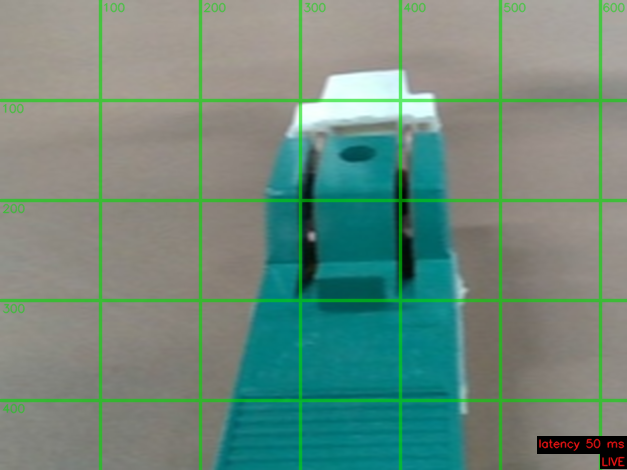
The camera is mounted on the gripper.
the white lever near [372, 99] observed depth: 21cm
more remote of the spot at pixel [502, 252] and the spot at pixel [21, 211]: the spot at pixel [21, 211]
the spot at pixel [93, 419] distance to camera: 19cm
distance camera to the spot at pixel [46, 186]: 30cm
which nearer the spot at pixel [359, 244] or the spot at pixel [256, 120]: the spot at pixel [359, 244]
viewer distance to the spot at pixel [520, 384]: 18cm
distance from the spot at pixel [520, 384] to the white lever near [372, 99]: 8cm
